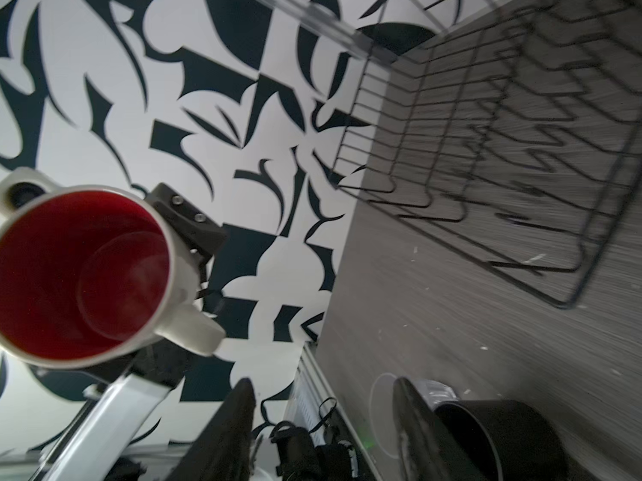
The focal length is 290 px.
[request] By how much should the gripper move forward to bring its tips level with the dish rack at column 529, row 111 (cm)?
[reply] 32.7 centimetres
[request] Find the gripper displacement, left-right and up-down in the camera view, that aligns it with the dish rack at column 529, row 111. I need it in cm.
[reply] 24.9 centimetres to the right, 4.8 centimetres up
